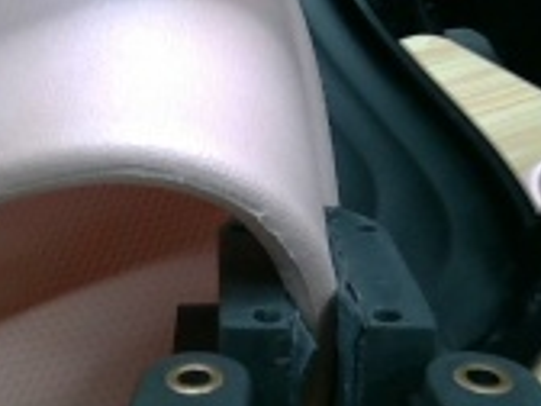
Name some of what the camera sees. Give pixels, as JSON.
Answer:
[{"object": "pink slipper", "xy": [75, 85]}]

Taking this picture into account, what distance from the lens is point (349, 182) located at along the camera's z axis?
0.879ft

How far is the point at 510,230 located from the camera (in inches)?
10.23

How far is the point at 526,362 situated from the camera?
23.6 centimetres

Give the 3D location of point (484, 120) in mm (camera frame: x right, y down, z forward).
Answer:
(161, -62, 543)

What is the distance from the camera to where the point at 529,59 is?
77.20 inches

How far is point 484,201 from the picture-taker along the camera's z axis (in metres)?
0.27

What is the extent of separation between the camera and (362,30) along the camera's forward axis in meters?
0.29

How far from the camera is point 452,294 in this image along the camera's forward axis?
252 mm

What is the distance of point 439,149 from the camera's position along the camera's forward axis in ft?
0.90

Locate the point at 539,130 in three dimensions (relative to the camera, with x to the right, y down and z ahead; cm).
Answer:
(19.8, -5.3, 53.4)
